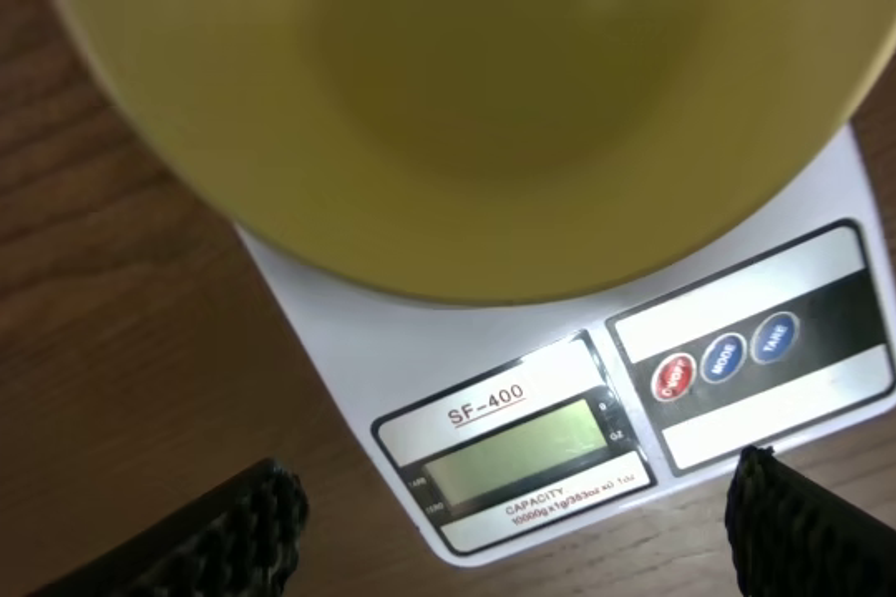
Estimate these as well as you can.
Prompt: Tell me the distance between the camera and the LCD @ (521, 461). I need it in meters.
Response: The LCD @ (521, 461) sits about 0.157m away.

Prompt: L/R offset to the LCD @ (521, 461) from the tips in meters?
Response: For the LCD @ (521, 461): 0.002m to the right.

